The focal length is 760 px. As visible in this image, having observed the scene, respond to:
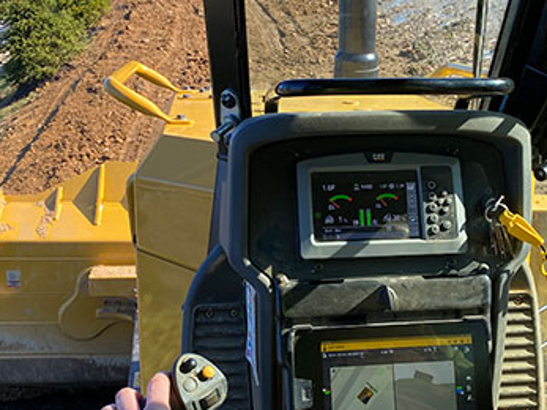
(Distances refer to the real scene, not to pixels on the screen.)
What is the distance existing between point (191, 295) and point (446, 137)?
2.90 ft

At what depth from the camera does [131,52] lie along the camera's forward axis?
16.6 m

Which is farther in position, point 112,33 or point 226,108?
point 112,33

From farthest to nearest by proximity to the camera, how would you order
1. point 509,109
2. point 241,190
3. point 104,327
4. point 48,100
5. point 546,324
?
point 48,100 > point 104,327 > point 546,324 > point 509,109 > point 241,190

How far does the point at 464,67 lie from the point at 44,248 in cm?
232

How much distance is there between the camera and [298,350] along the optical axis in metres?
2.03

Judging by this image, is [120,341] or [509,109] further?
[120,341]

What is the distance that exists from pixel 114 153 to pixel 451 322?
1036 centimetres

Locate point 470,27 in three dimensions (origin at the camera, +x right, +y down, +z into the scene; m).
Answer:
(0.67, -0.60, 2.53)

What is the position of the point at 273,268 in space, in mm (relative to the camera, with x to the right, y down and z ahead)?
(2, 172, 2066)

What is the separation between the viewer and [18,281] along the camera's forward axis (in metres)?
3.99

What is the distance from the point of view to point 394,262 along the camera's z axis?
2083mm

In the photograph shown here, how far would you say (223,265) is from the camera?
232cm

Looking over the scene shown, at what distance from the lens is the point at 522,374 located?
222 cm

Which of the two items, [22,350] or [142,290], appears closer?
[142,290]

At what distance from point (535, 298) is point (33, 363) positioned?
2876 mm

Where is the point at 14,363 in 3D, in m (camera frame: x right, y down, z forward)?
(-1.36, 0.84, 4.17)

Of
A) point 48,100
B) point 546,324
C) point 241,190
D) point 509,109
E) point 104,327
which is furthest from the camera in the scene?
point 48,100

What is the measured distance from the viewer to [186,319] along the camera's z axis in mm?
2315

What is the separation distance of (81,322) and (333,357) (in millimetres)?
2325

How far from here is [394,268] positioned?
208cm

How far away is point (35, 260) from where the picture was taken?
155 inches

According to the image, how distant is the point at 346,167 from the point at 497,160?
444 mm
